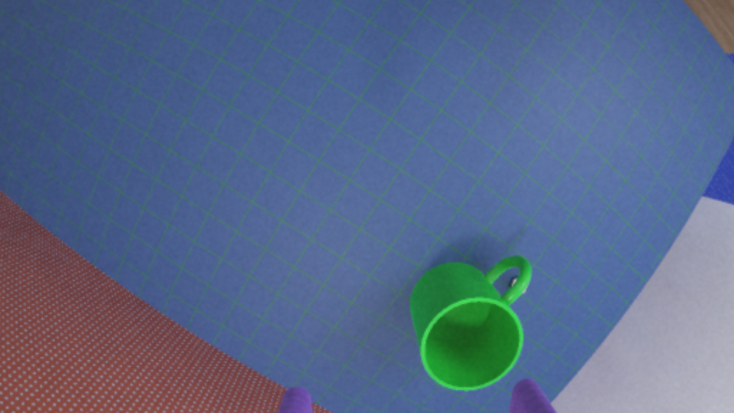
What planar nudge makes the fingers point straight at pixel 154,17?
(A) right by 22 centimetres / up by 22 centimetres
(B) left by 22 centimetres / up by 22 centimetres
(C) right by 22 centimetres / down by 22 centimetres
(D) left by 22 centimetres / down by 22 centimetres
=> B
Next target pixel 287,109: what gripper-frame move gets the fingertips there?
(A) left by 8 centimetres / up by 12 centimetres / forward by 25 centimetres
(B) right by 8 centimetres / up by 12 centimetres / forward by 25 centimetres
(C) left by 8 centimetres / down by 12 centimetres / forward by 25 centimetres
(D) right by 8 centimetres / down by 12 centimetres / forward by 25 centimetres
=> A
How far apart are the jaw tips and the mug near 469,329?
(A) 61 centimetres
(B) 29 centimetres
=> B
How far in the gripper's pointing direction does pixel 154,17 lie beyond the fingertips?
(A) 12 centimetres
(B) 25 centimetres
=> B
